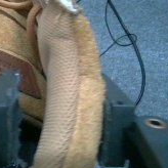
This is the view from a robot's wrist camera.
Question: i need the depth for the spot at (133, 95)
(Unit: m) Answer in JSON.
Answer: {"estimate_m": 0.970}

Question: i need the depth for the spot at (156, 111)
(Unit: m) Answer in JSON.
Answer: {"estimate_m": 0.970}

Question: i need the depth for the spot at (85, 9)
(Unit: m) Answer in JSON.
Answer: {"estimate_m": 1.063}

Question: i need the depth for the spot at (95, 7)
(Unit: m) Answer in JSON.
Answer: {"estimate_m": 1.079}

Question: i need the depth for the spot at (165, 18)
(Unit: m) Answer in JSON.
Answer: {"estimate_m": 1.140}

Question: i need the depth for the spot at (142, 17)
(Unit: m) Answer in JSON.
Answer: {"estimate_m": 1.114}

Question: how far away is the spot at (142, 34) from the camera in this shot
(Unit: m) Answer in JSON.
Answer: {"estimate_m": 1.083}

